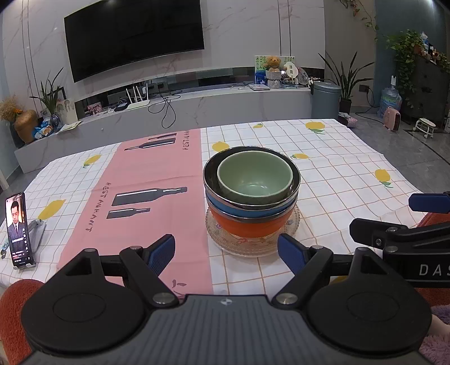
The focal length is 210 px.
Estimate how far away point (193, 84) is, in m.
1.760
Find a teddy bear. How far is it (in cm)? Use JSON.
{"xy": [272, 65], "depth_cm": 162.9}
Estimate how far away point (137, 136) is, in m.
1.661
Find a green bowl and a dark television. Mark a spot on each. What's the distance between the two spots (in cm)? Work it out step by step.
Green bowl: pixel (256, 178), depth ~ 29.7 cm
Dark television: pixel (108, 34), depth ~ 120.5 cm
Gap in the image plane ~ 164.5 cm
Depth gap = 120.5 - 29.7 = 90.8 cm
Total distance = sqrt(gap in the image plane**2 + depth gap**2) = sqrt(164.5**2 + 90.8**2) = 187.9 cm
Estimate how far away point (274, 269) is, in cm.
28.2
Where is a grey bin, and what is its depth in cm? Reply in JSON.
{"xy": [325, 94], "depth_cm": 144.3}
